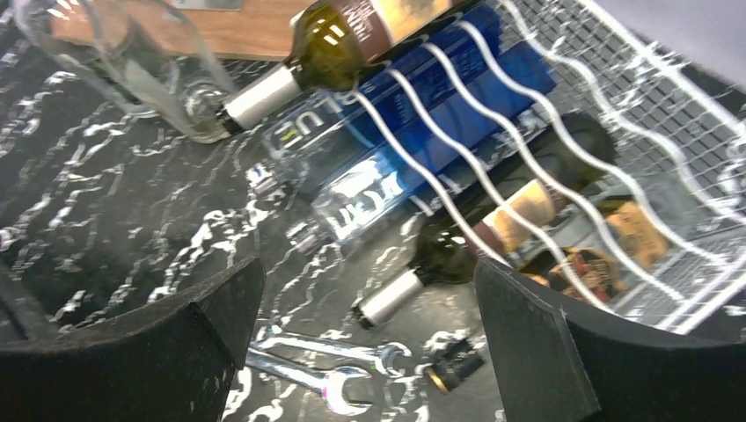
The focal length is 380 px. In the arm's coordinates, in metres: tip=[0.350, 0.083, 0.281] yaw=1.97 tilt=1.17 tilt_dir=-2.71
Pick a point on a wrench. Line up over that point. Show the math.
Wrench: pixel (322, 381)
Where the gripper would land: (388, 302)
Offset right in the image ≈ -0.070 m
Offset up in the image ≈ -0.074 m
Image right, in the arm's axes = (cos(yaw), sin(yaw)) = (cos(1.97), sin(1.97)) = (-0.389, 0.921)
Image up, in the arm's axes = (-sin(yaw), cos(yaw)) = (-0.921, -0.389)
Move = offset right × image right + offset up × image up = -0.070 × (-0.389, 0.921) + (-0.074) × (-0.921, -0.389) = (0.095, -0.036) m
Target = tip + move = (0.350, 0.083) + (0.095, -0.036) = (0.445, 0.047) m
Distance to move = √(0.095² + (-0.036)²) = 0.102 m
Already lined up (within 0.02 m)? 0.102 ≥ 0.02, so no
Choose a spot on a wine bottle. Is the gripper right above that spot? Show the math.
Wine bottle: pixel (348, 31)
Where the gripper would land: (388, 302)
Offset right in the image ≈ -0.021 m
Offset up in the image ≈ 0.191 m
Image right, in the arm's axes = (cos(yaw), sin(yaw)) = (cos(1.97), sin(1.97)) = (-0.389, 0.921)
Image up, in the arm's axes = (-sin(yaw), cos(yaw)) = (-0.921, -0.389)
Move = offset right × image right + offset up × image up = -0.021 × (-0.389, 0.921) + 0.191 × (-0.921, -0.389) = (-0.168, -0.094) m
Target = tip + move = (0.350, 0.083) + (-0.168, -0.094) = (0.182, -0.011) m
Distance to move = √((-0.168)² + (-0.094)²) = 0.193 m
Lined up (within 0.02 m)? 0.193 ≥ 0.02, so no
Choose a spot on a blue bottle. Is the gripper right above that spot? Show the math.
Blue bottle: pixel (369, 188)
Where the gripper would land: (388, 302)
Offset right in the image ≈ -0.015 m
Offset up in the image ≈ 0.105 m
Image right, in the arm's axes = (cos(yaw), sin(yaw)) = (cos(1.97), sin(1.97)) = (-0.389, 0.921)
Image up, in the arm's axes = (-sin(yaw), cos(yaw)) = (-0.921, -0.389)
Move = offset right × image right + offset up × image up = -0.015 × (-0.389, 0.921) + 0.105 × (-0.921, -0.389) = (-0.091, -0.055) m
Target = tip + move = (0.350, 0.083) + (-0.091, -0.055) = (0.259, 0.028) m
Distance to move = √((-0.091)² + (-0.055)²) = 0.106 m
Lined up (within 0.02 m)? 0.106 ≥ 0.02, so no
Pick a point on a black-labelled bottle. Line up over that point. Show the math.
Black-labelled bottle: pixel (443, 261)
Where the gripper would land: (388, 302)
Offset right in the image ≈ 0.052 m
Offset up in the image ≈ 0.036 m
Image right, in the arm's axes = (cos(yaw), sin(yaw)) = (cos(1.97), sin(1.97)) = (-0.389, 0.921)
Image up, in the arm's axes = (-sin(yaw), cos(yaw)) = (-0.921, -0.389)
Move = offset right × image right + offset up × image up = 0.052 × (-0.389, 0.921) + 0.036 × (-0.921, -0.389) = (-0.053, 0.034) m
Target = tip + move = (0.350, 0.083) + (-0.053, 0.034) = (0.297, 0.117) m
Distance to move = √((-0.053)² + 0.034²) = 0.063 m
Already lined up (within 0.02 m)? 0.063 ≥ 0.02, so no
